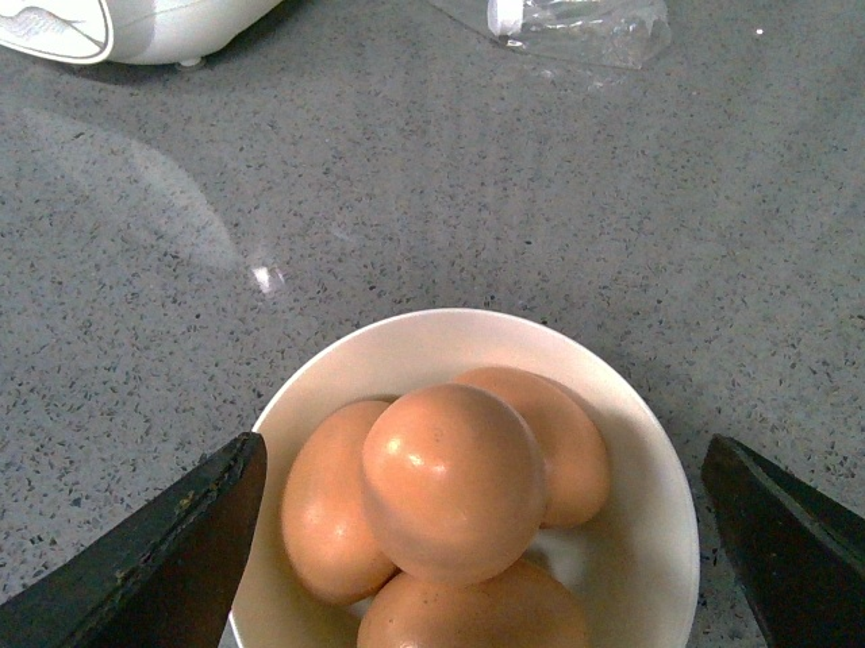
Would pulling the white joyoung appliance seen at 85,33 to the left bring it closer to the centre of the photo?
No
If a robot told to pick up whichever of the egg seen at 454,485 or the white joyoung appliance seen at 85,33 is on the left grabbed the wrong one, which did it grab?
The egg
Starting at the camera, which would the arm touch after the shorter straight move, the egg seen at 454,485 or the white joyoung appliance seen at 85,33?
The egg
